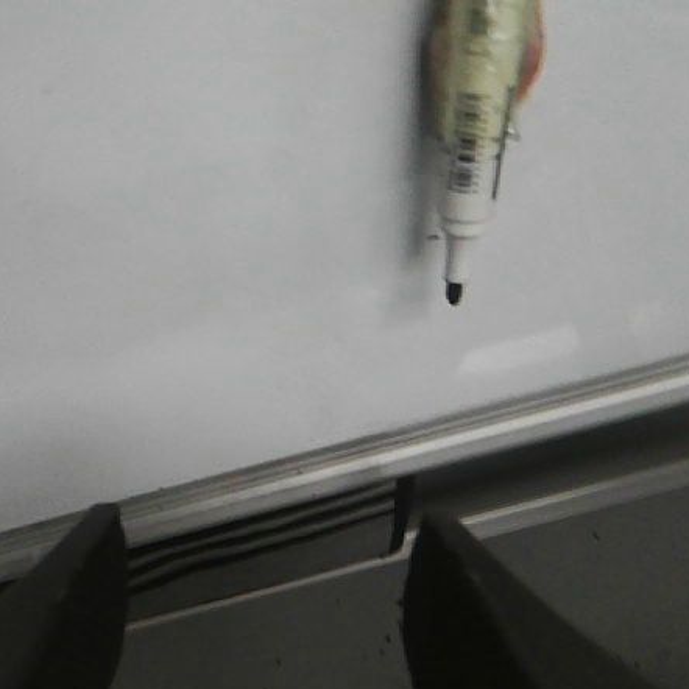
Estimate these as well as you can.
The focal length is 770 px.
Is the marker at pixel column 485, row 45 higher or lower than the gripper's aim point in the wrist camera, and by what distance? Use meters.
0.073 meters up
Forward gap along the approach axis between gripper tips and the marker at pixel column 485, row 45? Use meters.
0.093 meters
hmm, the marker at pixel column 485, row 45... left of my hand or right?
Right
